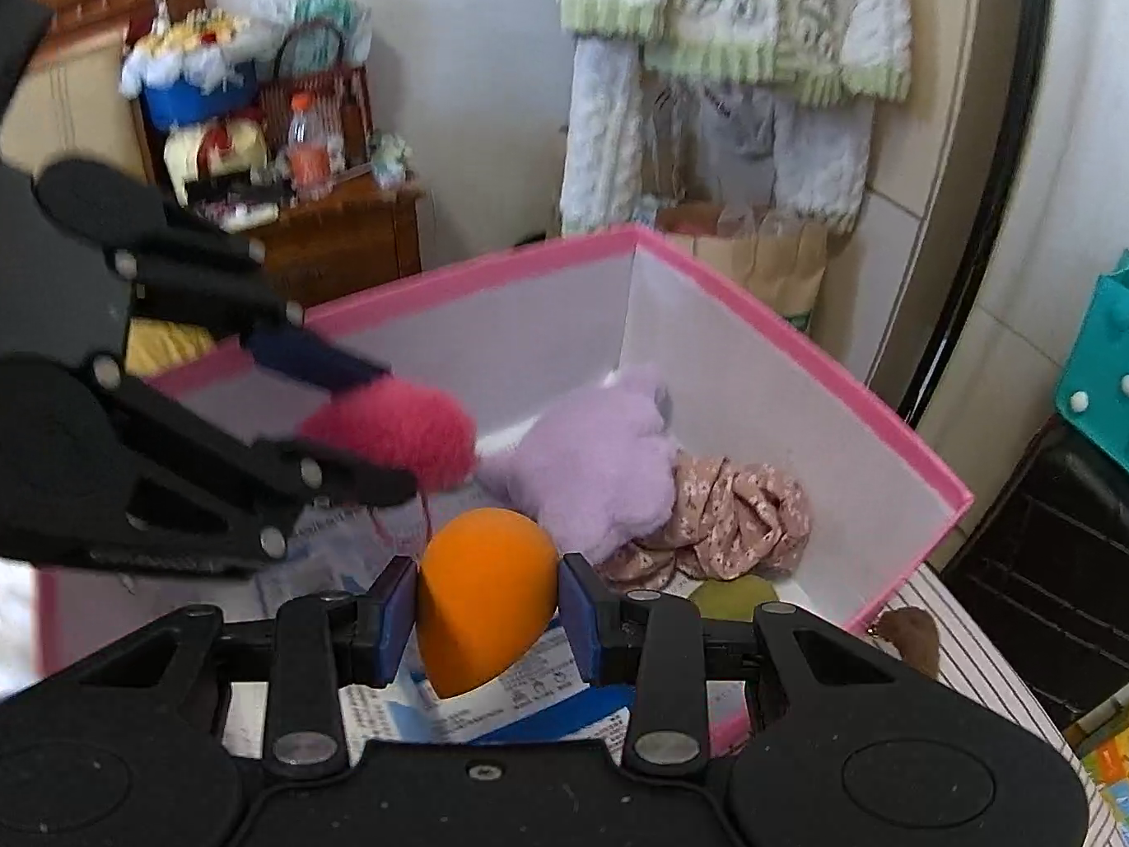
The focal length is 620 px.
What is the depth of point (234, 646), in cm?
9.0
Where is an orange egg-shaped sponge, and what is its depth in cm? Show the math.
Pixel: (488, 588)
Endpoints: (485, 682), (488, 508)
Apparent size = √((488 − 485)² + (682 − 508)²) = 174 px
Physical size ≈ 4.6 cm
Depth = focal length × physical size / apparent size = 620 × 4.6 / 174 = 16.4 cm
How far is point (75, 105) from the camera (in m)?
0.775
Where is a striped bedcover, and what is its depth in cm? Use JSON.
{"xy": [973, 659], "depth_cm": 21.1}
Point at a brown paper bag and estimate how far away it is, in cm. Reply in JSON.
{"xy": [781, 272], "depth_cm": 90.2}
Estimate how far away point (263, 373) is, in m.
0.233
